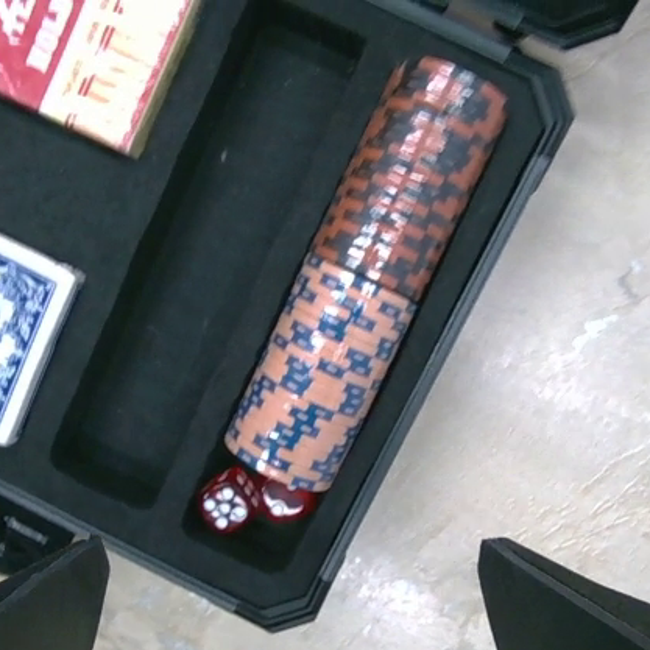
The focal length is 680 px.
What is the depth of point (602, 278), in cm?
26.4
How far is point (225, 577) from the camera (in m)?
0.237
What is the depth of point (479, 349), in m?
0.272
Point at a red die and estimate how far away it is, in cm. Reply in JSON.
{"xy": [229, 498], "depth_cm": 23.8}
